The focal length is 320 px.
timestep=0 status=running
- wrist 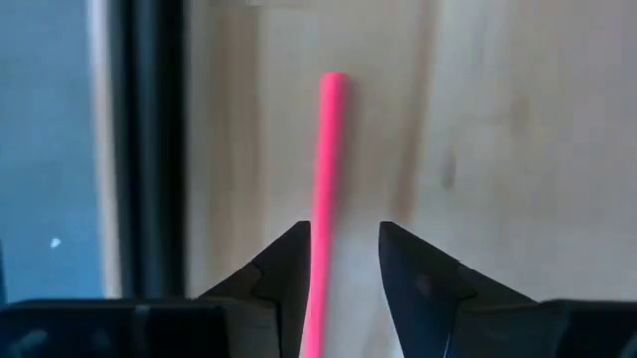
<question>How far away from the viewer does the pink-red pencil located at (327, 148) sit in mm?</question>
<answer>127 millimeters</answer>
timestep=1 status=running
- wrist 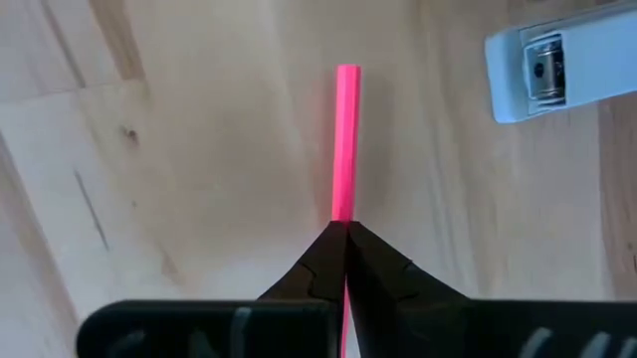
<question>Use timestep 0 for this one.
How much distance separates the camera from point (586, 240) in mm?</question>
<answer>117 millimeters</answer>
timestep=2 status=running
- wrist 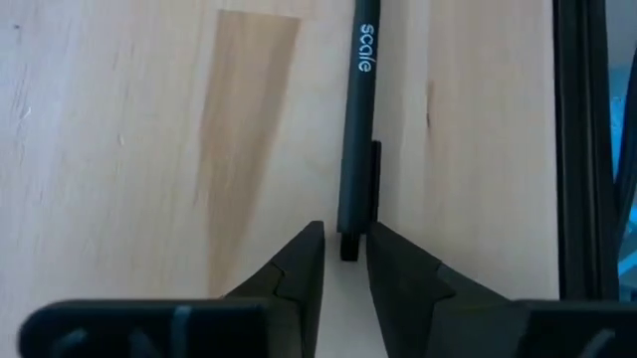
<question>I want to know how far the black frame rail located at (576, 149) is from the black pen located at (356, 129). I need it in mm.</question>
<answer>84 millimeters</answer>
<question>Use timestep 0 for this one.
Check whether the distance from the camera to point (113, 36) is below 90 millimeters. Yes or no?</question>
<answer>No</answer>
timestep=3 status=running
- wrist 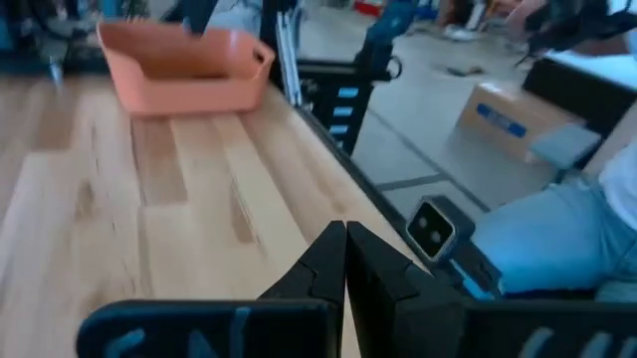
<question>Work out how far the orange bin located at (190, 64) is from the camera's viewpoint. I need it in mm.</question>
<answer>493 millimeters</answer>
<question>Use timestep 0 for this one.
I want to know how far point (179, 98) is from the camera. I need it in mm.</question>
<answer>133 millimeters</answer>
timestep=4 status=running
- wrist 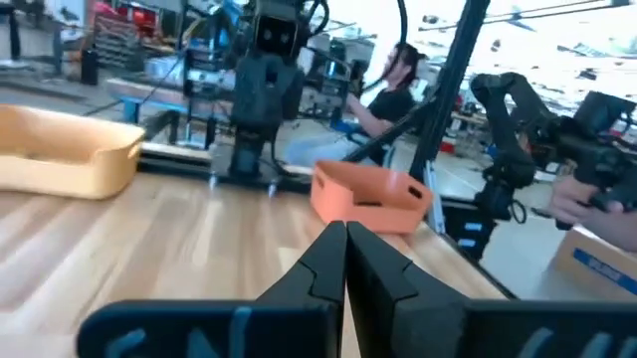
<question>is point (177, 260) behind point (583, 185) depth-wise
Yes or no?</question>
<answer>No</answer>
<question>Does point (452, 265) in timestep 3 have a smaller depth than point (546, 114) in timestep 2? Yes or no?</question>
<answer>No</answer>
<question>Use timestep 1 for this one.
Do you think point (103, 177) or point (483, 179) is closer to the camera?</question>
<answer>Point (103, 177)</answer>
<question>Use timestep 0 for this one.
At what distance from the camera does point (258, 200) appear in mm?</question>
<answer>135 millimeters</answer>
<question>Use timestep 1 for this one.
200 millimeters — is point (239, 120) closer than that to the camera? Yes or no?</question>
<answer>Yes</answer>
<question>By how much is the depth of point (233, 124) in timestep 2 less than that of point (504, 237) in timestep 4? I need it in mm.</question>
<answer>2926 millimeters</answer>
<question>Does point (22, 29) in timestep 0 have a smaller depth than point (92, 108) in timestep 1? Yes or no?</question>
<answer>No</answer>
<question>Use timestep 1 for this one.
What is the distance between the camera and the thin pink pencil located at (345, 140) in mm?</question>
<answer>112 millimeters</answer>
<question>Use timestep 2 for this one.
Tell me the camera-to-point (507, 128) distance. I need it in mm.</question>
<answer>119 millimeters</answer>
